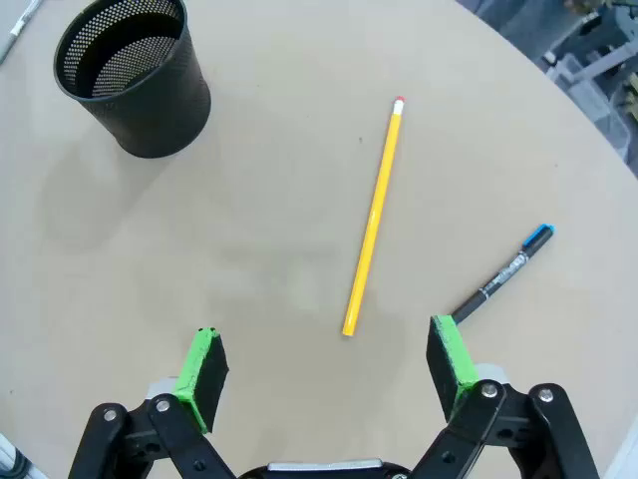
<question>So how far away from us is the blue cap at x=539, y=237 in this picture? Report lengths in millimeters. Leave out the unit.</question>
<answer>268</answer>
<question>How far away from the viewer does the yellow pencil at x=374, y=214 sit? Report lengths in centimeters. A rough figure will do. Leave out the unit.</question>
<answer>25</answer>
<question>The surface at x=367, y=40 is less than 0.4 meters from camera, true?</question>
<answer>Yes.</answer>
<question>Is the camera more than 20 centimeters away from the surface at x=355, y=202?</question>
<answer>Yes.</answer>
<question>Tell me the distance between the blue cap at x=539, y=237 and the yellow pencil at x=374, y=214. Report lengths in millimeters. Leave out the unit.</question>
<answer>149</answer>
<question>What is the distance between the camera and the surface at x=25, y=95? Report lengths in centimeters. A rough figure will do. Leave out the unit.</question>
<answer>22</answer>
